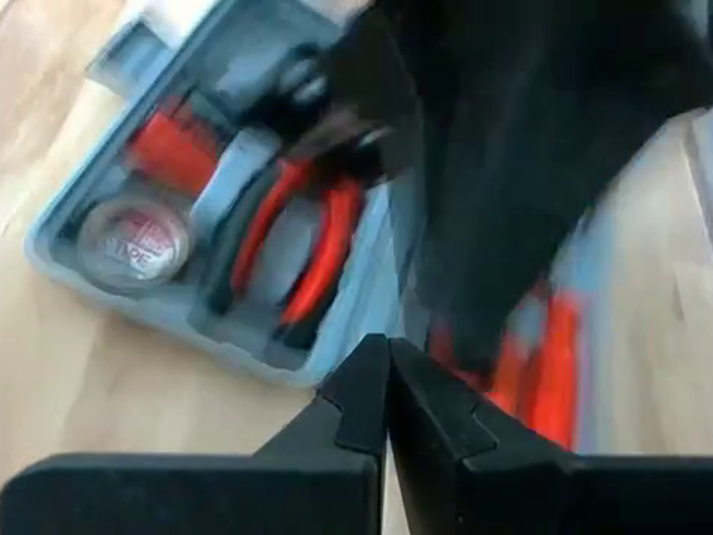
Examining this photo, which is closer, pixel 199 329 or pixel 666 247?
pixel 199 329

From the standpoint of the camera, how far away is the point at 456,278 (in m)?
0.090

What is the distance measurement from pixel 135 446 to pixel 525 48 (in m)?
0.177

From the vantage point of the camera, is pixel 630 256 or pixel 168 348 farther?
pixel 630 256

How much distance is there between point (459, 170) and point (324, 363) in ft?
0.401

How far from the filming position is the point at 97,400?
0.175 metres

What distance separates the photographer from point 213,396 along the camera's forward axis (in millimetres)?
192

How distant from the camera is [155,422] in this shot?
0.180 metres

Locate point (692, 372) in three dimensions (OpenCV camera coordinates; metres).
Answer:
(0.218, 0.068, 0.317)

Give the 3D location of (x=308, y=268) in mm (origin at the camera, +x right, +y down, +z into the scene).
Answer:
(-22, 0, 214)

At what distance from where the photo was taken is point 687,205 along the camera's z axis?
400 millimetres

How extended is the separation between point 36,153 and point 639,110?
0.729ft

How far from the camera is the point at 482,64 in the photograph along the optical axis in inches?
3.66

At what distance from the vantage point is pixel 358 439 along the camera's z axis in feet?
0.201

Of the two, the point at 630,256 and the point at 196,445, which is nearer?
the point at 196,445

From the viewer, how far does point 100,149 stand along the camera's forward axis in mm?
187

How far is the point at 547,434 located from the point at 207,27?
270 millimetres

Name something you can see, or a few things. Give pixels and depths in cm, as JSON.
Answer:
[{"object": "round silver-and-red disc", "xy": [134, 240], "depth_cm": 18.5}]
